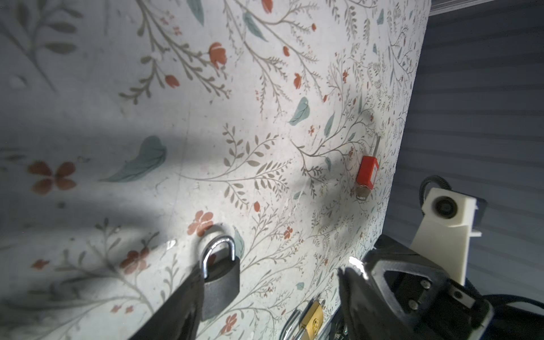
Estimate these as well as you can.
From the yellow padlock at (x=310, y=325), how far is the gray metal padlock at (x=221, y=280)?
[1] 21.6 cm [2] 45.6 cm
[1] 21.6 cm

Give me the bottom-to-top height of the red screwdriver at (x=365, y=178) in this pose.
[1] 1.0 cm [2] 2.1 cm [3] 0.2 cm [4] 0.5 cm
[2] 2.1 cm

